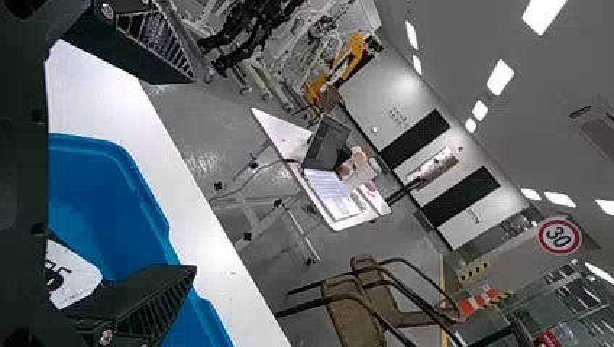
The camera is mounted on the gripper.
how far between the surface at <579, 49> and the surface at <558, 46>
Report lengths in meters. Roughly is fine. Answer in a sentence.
The distance from the surface at <579, 49> to the surface at <558, 46> is 0.25 m.
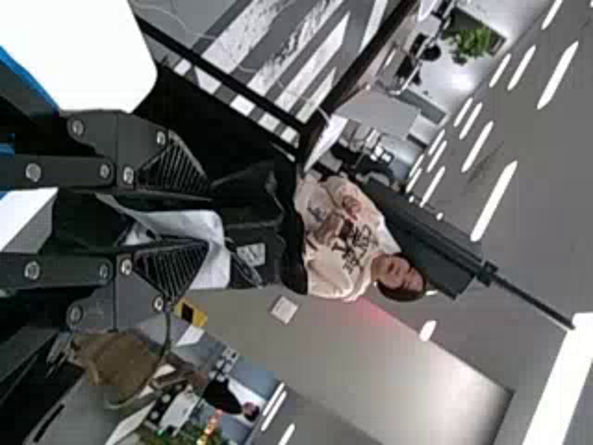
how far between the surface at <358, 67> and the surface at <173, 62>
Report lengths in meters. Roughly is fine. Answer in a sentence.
The distance from the surface at <358, 67> to the surface at <173, 62> is 1.14 m.
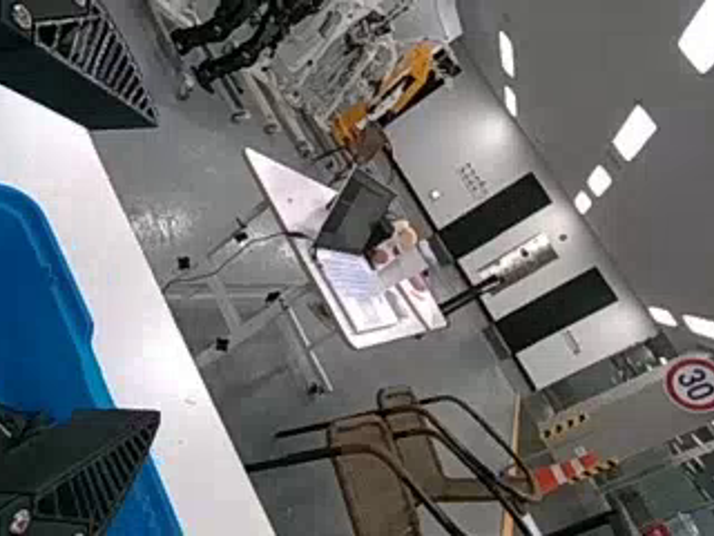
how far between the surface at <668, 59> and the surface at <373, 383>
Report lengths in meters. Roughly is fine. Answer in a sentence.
The distance from the surface at <668, 59> to the surface at <373, 383> is 3.15 m.
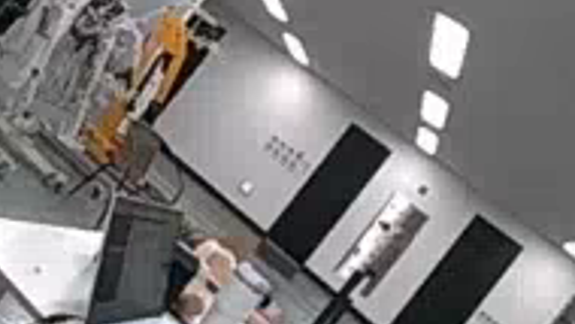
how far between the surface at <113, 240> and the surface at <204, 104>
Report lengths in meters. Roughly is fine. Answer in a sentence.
The distance from the surface at <113, 240> to the surface at <204, 104> is 8.17 m.
